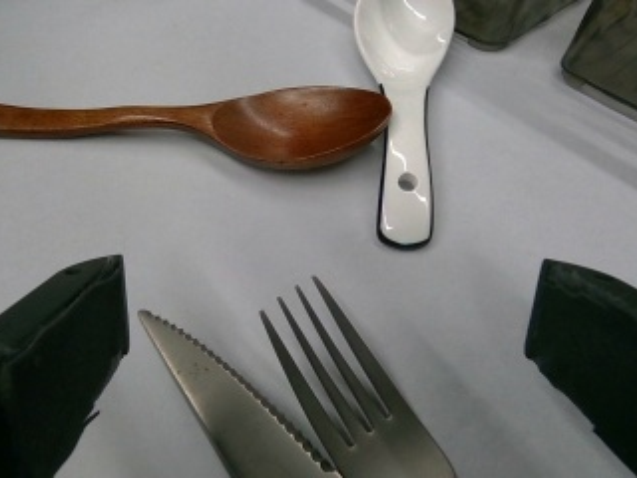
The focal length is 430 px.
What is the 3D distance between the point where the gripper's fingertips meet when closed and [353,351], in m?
0.027

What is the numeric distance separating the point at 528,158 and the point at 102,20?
8.73 inches

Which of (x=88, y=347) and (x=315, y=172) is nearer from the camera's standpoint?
(x=88, y=347)

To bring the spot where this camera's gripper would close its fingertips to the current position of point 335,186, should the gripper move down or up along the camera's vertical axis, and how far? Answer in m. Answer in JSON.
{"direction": "up", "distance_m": 0.025}

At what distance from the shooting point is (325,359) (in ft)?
0.392

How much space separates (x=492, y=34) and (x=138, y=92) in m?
0.158

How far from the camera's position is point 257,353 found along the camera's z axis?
12.0 centimetres

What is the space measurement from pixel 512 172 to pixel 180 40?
0.542 feet

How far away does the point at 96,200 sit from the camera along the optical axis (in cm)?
15.3

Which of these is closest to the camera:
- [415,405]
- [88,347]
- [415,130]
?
[88,347]

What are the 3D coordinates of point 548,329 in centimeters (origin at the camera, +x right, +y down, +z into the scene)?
(4.1, 1.6, 8.0)

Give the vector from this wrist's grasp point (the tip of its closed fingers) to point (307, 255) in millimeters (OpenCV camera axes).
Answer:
(-3, -1, 25)

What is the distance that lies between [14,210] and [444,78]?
18.0cm

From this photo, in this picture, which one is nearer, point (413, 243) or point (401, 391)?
point (401, 391)

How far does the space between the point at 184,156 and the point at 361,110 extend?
69mm

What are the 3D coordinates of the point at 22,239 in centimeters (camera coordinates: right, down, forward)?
(-10.4, 0.0, 14.4)

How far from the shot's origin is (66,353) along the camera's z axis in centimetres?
6.1

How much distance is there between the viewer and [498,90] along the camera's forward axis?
0.183m

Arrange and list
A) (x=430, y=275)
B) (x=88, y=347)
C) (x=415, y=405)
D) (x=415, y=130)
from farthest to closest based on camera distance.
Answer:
(x=415, y=130)
(x=430, y=275)
(x=415, y=405)
(x=88, y=347)

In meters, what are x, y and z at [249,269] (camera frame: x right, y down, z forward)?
(-0.022, 0.010, 0.136)

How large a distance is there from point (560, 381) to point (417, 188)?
7.9 centimetres

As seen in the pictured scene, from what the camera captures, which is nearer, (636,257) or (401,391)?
(401,391)

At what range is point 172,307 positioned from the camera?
12.9cm

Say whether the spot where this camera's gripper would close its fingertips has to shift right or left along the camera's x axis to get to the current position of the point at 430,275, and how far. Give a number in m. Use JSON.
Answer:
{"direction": "right", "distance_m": 0.034}

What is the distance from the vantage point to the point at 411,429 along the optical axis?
0.108 m

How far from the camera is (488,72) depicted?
7.46 inches

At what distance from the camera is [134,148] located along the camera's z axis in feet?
0.551
